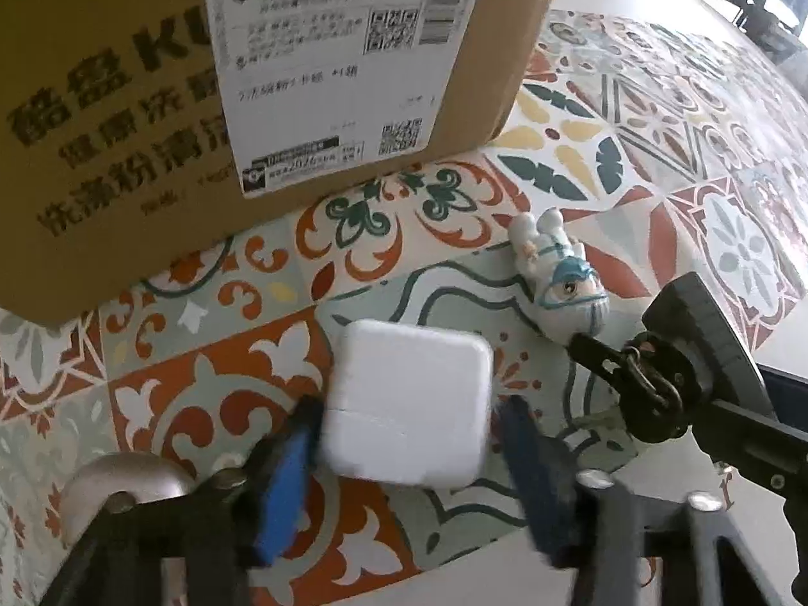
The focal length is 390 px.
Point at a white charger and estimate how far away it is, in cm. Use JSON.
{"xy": [406, 417], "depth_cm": 9.9}
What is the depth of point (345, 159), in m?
0.138
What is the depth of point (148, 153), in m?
0.087
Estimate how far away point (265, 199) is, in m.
0.136
